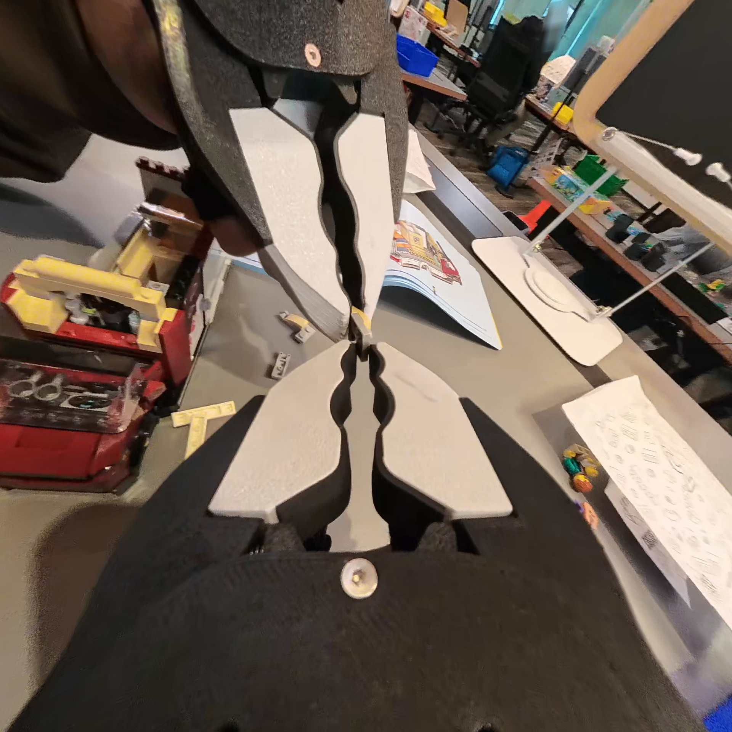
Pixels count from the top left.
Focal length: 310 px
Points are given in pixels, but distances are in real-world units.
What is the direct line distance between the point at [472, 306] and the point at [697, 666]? Approximately 0.316 metres
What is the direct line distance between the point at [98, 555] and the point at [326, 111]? Approximately 0.212 metres
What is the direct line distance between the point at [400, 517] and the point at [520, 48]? Approximately 3.938 metres
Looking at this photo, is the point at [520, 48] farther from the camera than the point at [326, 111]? Yes
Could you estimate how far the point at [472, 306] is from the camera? Approximately 0.331 metres
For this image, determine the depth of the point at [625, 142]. Approximately 0.353 metres
